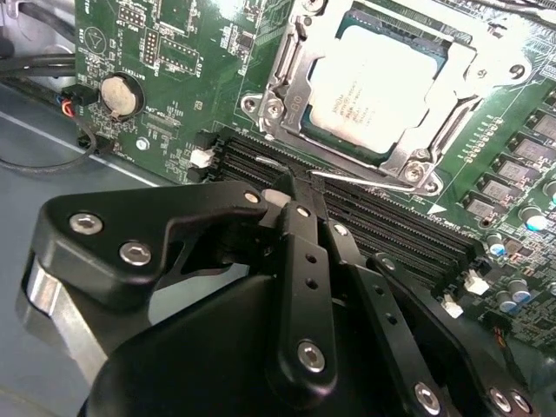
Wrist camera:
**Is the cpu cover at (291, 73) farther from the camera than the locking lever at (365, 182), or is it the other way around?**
The locking lever is farther.

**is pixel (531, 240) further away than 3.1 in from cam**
yes

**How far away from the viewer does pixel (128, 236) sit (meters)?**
The depth is 0.072 m.

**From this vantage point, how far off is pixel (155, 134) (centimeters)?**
Somewhere near 18.8 cm.

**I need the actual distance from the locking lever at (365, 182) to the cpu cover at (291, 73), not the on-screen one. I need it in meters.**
Close to 0.062 m.

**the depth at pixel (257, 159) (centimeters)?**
Pixel (257, 159) sits about 17.6 cm away.

